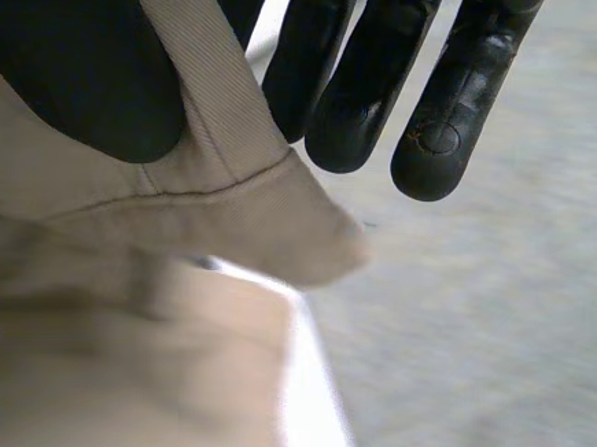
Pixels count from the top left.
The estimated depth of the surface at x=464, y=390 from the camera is 48.8 centimeters.
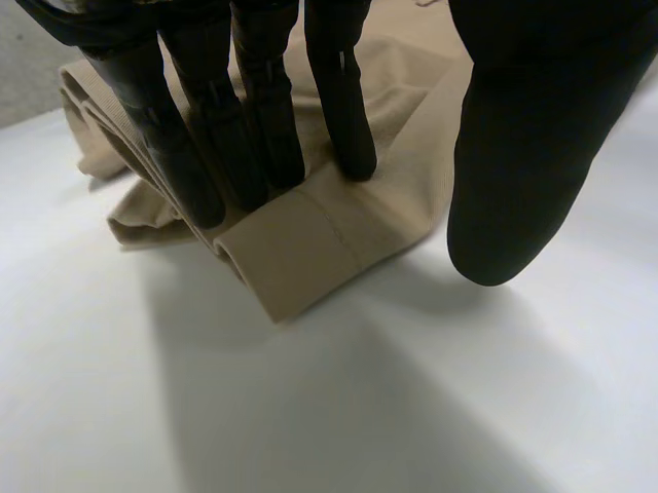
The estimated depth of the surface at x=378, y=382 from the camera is 21.7 centimeters.
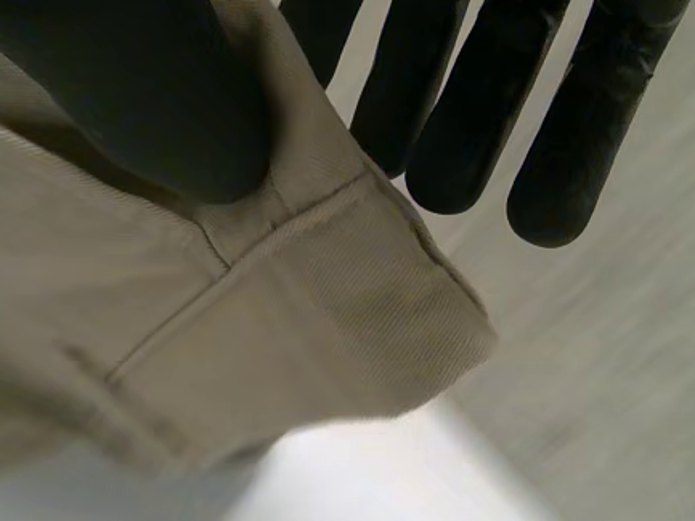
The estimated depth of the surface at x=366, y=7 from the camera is 74.0 centimeters.
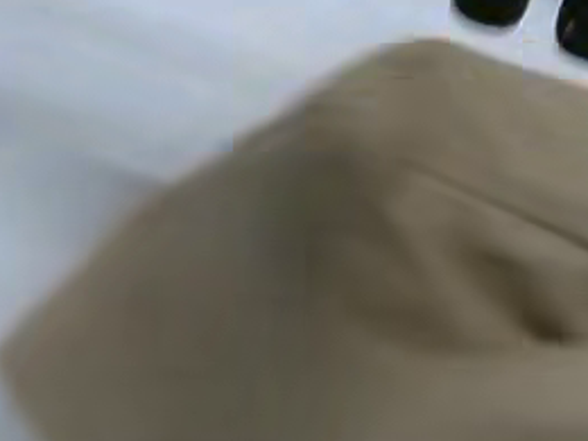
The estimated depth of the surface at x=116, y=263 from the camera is 30.0 centimeters.
